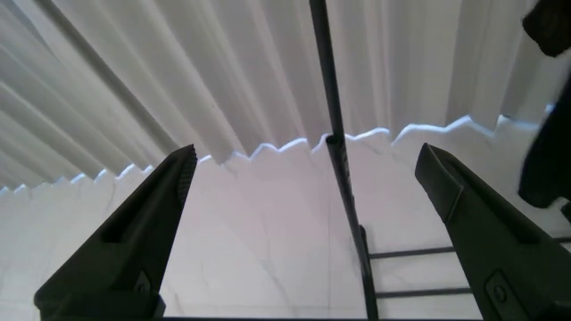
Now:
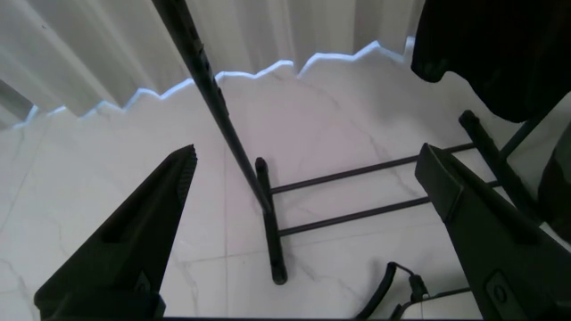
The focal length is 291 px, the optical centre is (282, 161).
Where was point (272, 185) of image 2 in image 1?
[370, 251]
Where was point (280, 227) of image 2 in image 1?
[377, 290]
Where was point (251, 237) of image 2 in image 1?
[350, 292]
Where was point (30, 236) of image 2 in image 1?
[183, 260]
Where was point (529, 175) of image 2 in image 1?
out of view
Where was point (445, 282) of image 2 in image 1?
out of view
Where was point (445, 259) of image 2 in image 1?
out of view
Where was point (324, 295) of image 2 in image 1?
out of view
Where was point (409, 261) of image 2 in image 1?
out of view
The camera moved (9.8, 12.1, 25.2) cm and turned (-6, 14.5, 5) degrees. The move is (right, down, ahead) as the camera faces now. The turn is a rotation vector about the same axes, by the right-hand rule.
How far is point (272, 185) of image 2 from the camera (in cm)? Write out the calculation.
In image 1: (370, 251)
Lens distortion: small
With the camera's turn undone = (370, 251) rotated by (6, -14.5, -5) degrees = (298, 211)
Parallax in x = 298 - 272 = 26 px
Pixels from centre = 298 - 282 = 16 px
Depth = (focal length * move right - pixels from centre * move ahead) / parallax = (291 * 9.8 - 16 * 25.2) / 26 = (2851.8 - 403.2) / 26 = 2448.6 / 26 = 94.2 cm
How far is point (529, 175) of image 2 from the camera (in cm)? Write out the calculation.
In image 1: out of view, so can't triangulate
Depth ~ 83.4 cm
